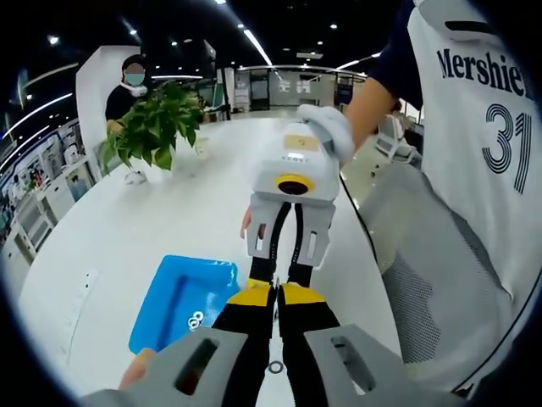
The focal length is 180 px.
(1) What distance is the potted plant at (153, 127) from the camera at (centimetres)? Roughly is fine. Say it as you would aloud.
Solution: thirty-seven centimetres
(2) whats closer to the camera the surface at (356, 174) or the surface at (161, 71)
Solution: the surface at (356, 174)
(3) Find the depth of the surface at (340, 239). (Unit: centimetres) Roughly is fine. Say it as you would aloud.
Solution: thirty-three centimetres
